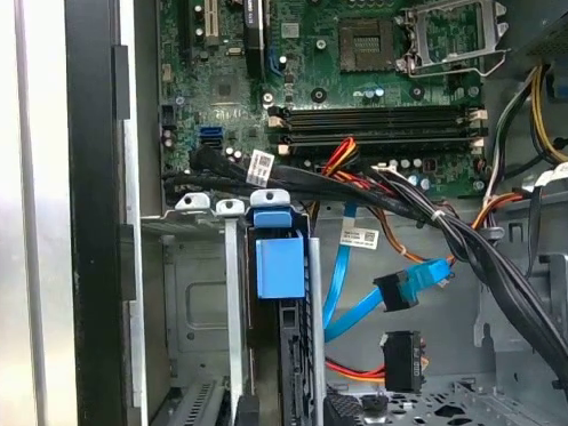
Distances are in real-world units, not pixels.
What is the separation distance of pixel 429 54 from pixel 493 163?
0.316 feet

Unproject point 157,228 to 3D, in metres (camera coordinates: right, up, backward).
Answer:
(-0.078, -0.010, -0.277)

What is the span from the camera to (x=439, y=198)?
1.155 ft

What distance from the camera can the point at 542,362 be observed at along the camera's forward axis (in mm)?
291

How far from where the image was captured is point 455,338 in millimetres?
357

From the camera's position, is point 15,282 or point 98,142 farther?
point 15,282

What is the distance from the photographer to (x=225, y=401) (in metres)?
0.29

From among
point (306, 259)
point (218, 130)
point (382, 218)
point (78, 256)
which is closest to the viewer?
point (78, 256)

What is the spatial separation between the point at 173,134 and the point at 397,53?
0.18m

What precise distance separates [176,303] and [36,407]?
140 mm

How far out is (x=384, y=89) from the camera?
35.4 cm

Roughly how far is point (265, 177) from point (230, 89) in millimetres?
109

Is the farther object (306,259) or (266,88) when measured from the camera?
(266,88)

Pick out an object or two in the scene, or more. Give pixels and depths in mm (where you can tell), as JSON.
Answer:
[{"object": "drive cage", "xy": [193, 307], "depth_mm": 346}, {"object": "disk", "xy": [280, 270], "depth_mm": 199}, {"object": "light blue cable", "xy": [410, 284]}]

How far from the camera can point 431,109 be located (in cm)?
34.8

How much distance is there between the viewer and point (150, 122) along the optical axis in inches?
11.96

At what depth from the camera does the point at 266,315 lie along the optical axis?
202 mm

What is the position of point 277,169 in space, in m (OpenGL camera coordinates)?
(-0.004, 0.025, -0.271)
